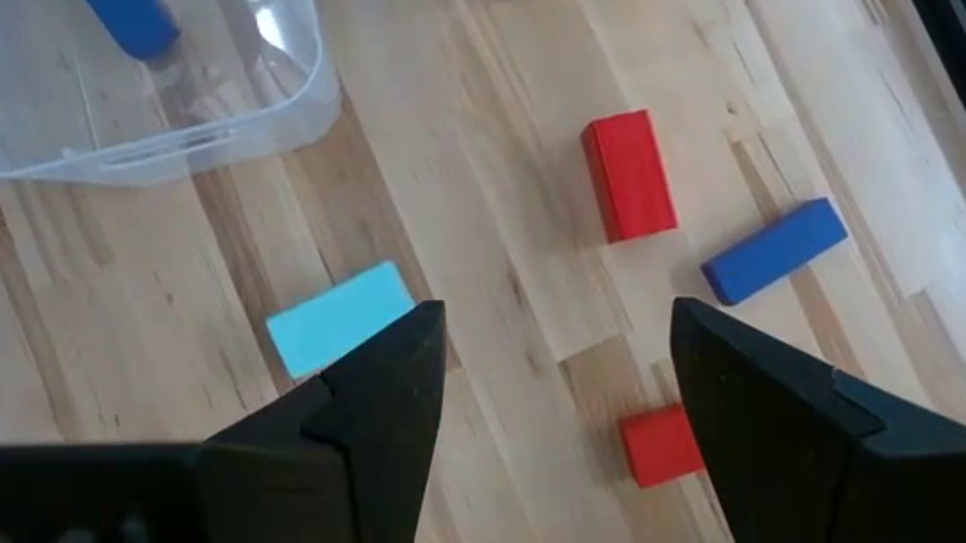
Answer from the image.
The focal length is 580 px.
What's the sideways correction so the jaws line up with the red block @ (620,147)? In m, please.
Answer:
0.041 metres to the right.
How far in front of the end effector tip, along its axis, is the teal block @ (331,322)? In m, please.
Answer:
0.132 metres.
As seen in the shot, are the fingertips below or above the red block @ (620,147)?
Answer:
Below.
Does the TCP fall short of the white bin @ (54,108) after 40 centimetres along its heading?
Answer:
No.
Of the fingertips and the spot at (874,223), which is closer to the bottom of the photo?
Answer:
The fingertips.
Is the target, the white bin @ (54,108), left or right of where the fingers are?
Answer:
Left.
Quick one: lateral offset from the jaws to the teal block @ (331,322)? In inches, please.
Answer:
3.6 inches to the left.
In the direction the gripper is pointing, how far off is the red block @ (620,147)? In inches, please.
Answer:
7.1 inches.
